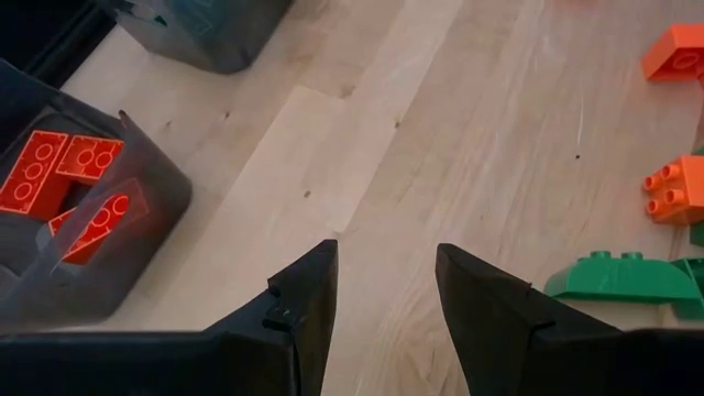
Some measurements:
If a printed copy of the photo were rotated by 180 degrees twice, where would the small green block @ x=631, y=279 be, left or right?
right
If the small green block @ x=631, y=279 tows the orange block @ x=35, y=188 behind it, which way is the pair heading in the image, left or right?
right
